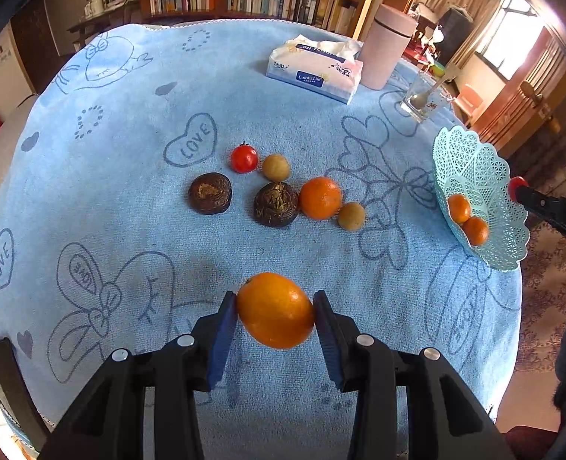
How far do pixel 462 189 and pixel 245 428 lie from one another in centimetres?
39.1

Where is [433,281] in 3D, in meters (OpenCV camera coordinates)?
(0.166, 0.055, 0.208)

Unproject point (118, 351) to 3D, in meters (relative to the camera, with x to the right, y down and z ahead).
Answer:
(-0.060, 0.044, 0.059)

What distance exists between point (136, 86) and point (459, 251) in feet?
1.657

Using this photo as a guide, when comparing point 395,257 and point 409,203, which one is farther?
point 409,203

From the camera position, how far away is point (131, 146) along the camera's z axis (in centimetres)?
20.8

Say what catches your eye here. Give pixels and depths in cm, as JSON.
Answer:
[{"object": "small tomato", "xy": [243, 158], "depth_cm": 20.3}]

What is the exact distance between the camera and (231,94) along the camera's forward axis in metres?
0.254

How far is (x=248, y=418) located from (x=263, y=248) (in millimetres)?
146

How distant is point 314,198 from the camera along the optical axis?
19.0 cm

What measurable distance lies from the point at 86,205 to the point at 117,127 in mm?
110

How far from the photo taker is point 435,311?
0.196m

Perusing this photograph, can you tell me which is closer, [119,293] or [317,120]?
[119,293]

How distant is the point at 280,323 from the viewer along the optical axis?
0.100 meters

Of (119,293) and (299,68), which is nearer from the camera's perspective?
(119,293)

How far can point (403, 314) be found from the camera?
19.0 centimetres

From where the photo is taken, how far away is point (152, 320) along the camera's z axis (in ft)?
0.508

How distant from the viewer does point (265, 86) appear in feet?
0.881
